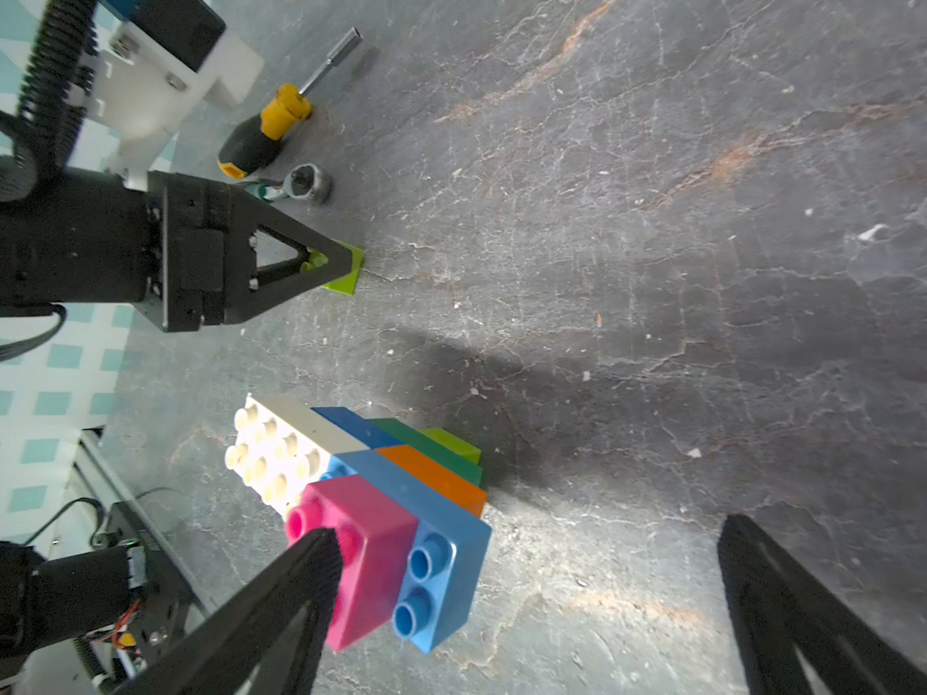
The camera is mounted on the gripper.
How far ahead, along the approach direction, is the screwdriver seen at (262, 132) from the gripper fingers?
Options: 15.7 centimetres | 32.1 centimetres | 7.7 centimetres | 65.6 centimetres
32.1 centimetres

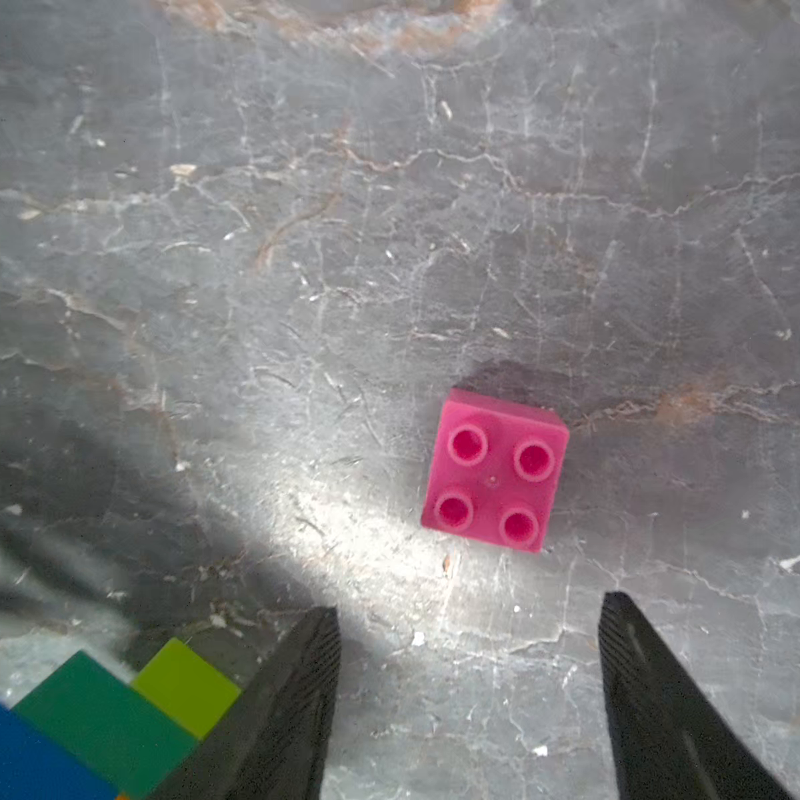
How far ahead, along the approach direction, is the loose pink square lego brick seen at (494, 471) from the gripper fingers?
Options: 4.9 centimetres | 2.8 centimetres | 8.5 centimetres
2.8 centimetres

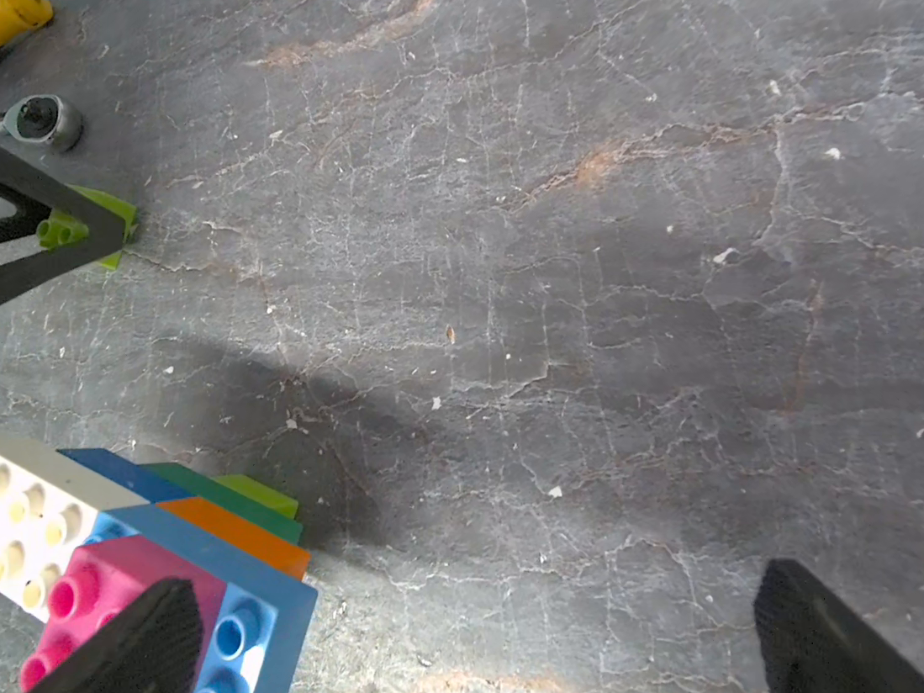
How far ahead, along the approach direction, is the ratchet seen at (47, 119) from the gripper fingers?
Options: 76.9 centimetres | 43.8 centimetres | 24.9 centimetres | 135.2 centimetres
24.9 centimetres

